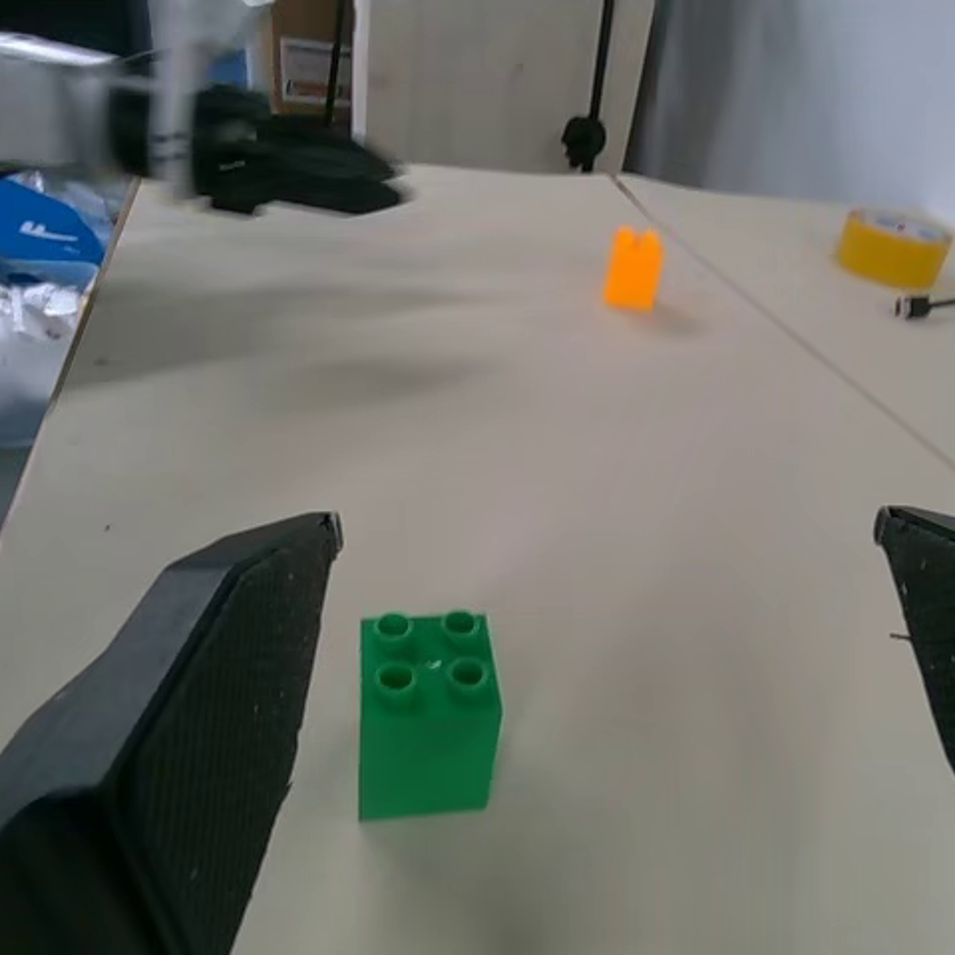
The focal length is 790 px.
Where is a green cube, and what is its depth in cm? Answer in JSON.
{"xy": [426, 711], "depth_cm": 17.1}
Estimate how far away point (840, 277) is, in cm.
60.8
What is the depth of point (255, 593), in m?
0.076
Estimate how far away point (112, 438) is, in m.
0.291
